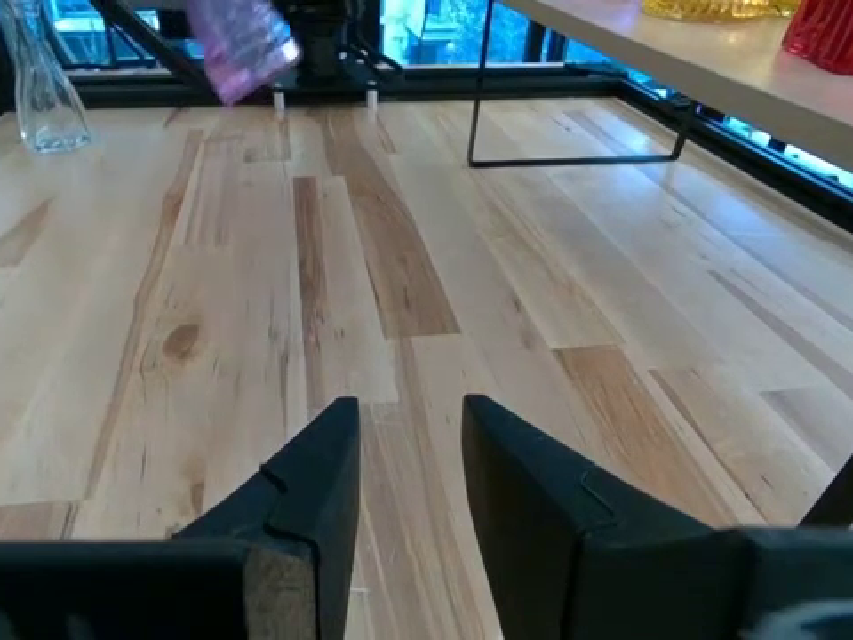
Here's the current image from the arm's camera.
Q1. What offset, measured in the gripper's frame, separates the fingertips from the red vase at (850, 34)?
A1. Approximately 171 mm right, 81 mm up and 140 mm forward.

